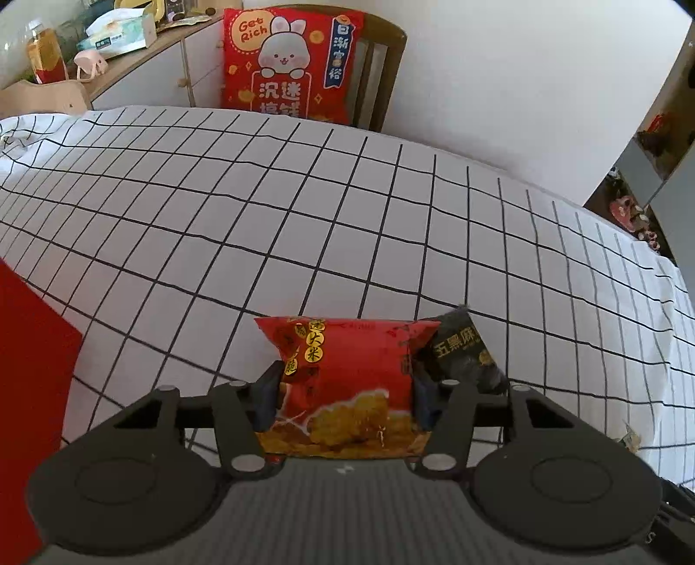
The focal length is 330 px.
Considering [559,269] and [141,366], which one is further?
[559,269]

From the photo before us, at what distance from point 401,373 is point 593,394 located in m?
0.205

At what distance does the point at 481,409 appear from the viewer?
8.6 centimetres

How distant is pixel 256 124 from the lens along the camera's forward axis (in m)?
0.317

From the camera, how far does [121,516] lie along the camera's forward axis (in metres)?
0.036

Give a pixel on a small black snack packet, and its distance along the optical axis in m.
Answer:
[462, 351], 0.184 m

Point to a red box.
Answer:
[31, 392]

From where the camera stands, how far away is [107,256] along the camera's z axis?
21.8 centimetres

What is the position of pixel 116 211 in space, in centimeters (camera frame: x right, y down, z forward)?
(-21.4, -7.4, 24.2)

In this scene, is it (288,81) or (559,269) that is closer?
(559,269)

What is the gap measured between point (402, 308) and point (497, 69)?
33.42 inches

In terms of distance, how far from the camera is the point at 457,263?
25.0 cm

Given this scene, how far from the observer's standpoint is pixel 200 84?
616 mm

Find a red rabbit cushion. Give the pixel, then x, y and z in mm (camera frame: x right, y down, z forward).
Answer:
[290, 65], at (-134, -544, 645)

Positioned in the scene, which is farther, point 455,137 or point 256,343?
point 455,137

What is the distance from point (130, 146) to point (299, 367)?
1.125 ft

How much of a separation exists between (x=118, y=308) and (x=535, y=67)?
1.023 meters

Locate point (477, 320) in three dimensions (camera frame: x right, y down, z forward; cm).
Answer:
(9.6, 2.1, 22.6)

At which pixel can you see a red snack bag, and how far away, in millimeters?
(348, 374), 127 millimeters

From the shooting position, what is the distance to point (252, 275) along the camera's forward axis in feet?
0.737

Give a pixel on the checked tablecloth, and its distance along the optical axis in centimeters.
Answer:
[303, 218], 25.5 centimeters

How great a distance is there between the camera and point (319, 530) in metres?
0.042
